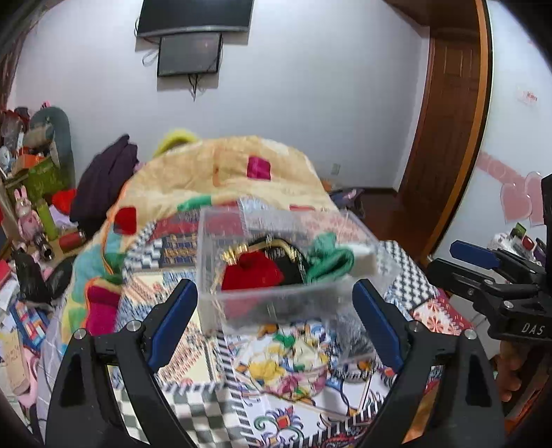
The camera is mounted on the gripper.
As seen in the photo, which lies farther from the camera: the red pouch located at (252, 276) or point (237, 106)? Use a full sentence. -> Of the two, the red pouch located at (252, 276) and point (237, 106), the farther is point (237, 106).
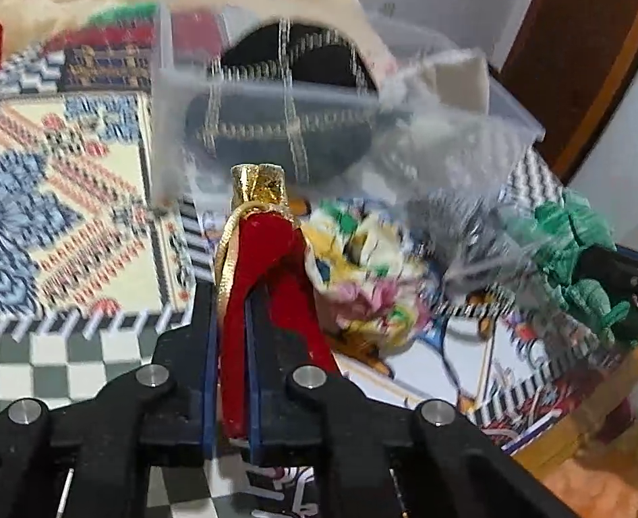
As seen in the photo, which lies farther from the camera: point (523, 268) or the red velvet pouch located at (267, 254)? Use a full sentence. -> Of the two, point (523, 268) and the red velvet pouch located at (267, 254), the farther is point (523, 268).
